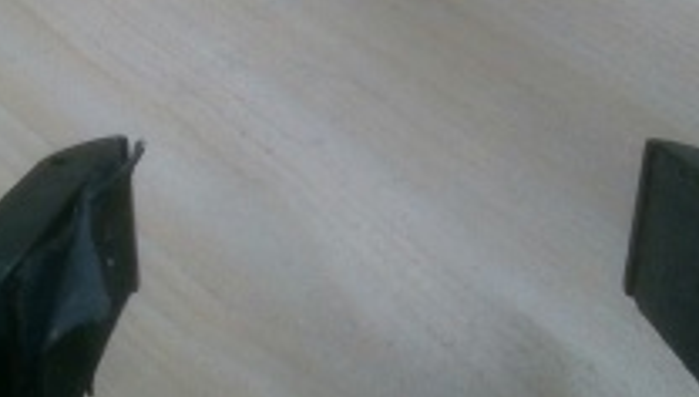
What's the distance from my viewpoint to pixel (317, 82) (cm)?
15.5 centimeters.

From where this photo was taken, how far away is pixel (331, 257) (cm)?
13.9 centimeters.

Which is nearest the camera out of pixel (626, 48) and pixel (354, 254)?
Pixel (354, 254).

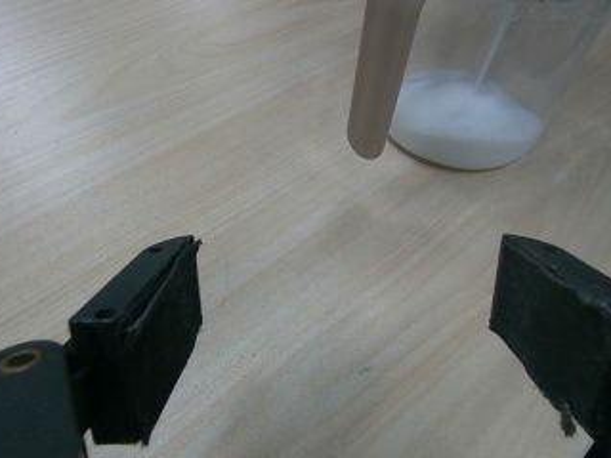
What's the distance from my viewpoint to pixel (262, 176) (cm)?
18.4 centimeters.

From where this photo was taken, how far away is pixel (277, 302) (cm)?
14.8 centimeters.

Which is nearest the camera out of pixel (535, 102) and pixel (335, 380)?
Pixel (335, 380).

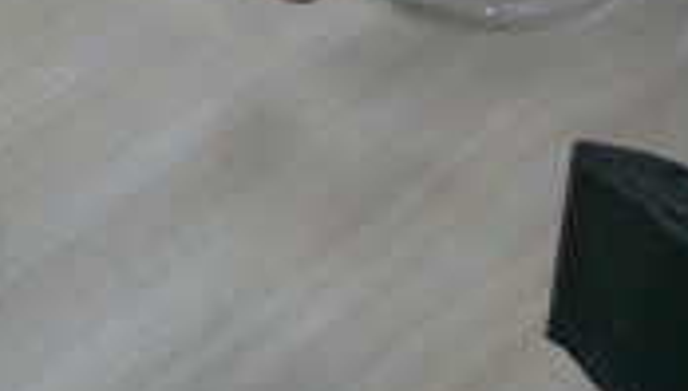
What's the distance from my viewpoint to pixel (61, 286) (cm)?
14.3 centimeters.

From where this photo was taken, how far away is pixel (235, 321) (cm)?
14.6 centimeters.

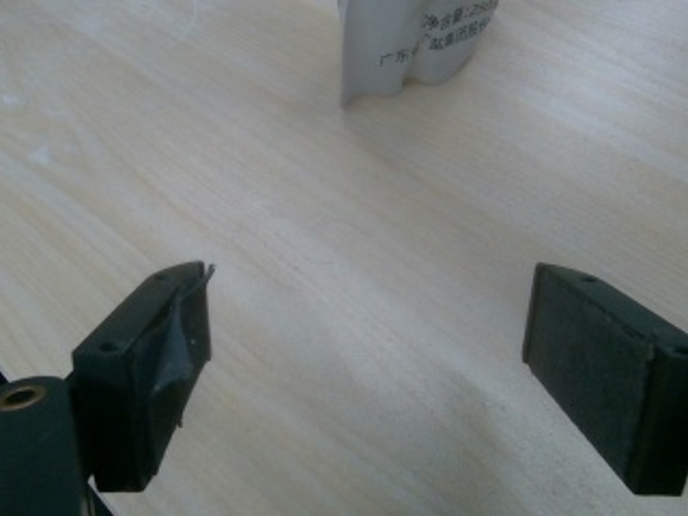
What's the distance from my viewpoint to pixel (497, 205) (cm)?
16.1 centimeters.

From where this photo was taken, how far away is pixel (661, 336) (cm)?
7.0 centimeters.

